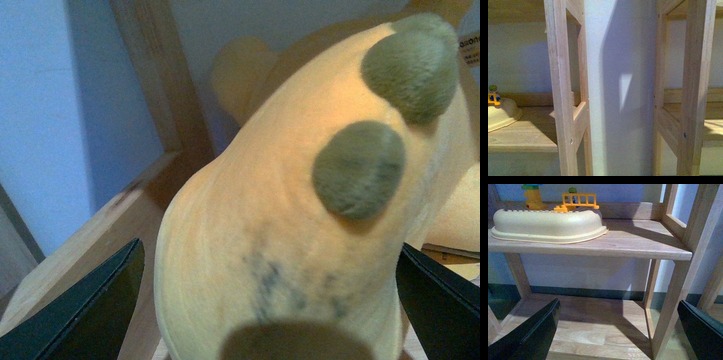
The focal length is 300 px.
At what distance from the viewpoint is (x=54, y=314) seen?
0.069m

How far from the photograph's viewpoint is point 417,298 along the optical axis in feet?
0.284

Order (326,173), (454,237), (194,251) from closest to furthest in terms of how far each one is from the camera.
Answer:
(326,173)
(194,251)
(454,237)

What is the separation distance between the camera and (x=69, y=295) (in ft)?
0.248

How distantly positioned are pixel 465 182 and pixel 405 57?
0.085 m

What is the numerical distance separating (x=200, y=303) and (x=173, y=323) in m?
0.015

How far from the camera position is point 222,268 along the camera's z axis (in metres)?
0.070

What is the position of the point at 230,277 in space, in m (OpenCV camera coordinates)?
(-0.002, 0.021, 0.068)

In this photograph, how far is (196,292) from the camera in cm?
7.7

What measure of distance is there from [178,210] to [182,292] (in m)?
0.027

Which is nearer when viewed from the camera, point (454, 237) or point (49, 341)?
point (49, 341)

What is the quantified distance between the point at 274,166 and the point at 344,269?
1.02 inches

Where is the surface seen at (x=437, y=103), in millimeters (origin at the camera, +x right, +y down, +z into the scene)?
(42, -17, 62)

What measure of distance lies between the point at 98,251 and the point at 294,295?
0.102 meters

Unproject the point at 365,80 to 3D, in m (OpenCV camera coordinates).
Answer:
(0.028, -0.023, 0.067)

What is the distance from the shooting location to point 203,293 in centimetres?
7.5

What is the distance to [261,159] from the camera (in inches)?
2.80

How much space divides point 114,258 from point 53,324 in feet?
0.090

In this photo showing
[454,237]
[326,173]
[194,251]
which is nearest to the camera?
[326,173]

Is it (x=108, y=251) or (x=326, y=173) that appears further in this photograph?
(x=108, y=251)

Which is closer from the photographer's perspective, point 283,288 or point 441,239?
point 283,288

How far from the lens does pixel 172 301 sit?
85 mm

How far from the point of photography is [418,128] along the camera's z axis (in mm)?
65
